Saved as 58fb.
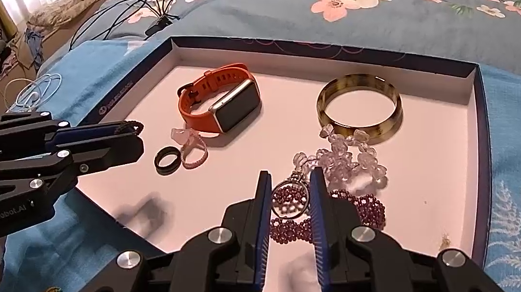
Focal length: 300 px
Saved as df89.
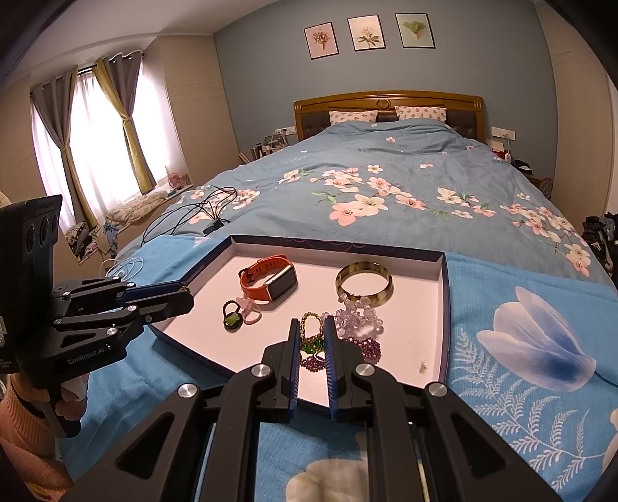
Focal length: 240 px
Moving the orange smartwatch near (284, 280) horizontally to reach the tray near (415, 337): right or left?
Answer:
Right
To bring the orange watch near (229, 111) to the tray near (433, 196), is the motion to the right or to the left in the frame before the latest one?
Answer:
Right
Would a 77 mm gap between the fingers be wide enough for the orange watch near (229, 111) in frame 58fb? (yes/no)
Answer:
Yes
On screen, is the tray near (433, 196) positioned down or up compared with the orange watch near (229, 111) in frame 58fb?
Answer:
Down
